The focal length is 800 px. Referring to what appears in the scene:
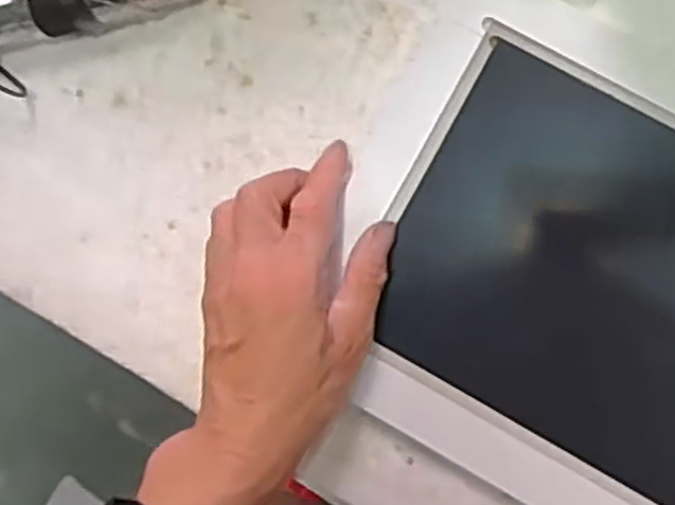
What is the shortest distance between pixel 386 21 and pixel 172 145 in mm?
149

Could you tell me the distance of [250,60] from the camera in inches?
19.58

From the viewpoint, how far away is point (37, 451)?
145.1 centimetres

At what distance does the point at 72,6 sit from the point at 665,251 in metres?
0.37

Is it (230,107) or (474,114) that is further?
(230,107)

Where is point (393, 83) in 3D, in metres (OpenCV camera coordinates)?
(0.033, -0.100, 0.471)

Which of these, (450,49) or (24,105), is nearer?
(450,49)

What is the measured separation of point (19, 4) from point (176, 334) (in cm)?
21.2

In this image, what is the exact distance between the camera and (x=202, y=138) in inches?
19.86

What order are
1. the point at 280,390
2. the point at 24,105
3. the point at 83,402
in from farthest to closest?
the point at 83,402, the point at 24,105, the point at 280,390

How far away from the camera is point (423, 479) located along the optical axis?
0.47 m

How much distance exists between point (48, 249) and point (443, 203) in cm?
23.4

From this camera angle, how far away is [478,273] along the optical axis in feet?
1.50

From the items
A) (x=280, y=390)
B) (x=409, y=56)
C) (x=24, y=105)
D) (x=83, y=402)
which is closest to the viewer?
(x=280, y=390)

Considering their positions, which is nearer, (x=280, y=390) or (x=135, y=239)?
(x=280, y=390)

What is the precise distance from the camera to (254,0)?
49.7 cm

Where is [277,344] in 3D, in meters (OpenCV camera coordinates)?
(-0.027, 0.044, 0.420)

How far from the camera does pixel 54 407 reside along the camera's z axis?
56.40 inches

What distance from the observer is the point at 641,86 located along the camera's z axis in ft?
1.40

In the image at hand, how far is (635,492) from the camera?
1.448 ft

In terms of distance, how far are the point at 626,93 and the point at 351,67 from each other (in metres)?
0.16

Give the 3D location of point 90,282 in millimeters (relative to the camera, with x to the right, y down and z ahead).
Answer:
(-141, 15, 521)

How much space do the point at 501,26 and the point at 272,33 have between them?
0.14 m
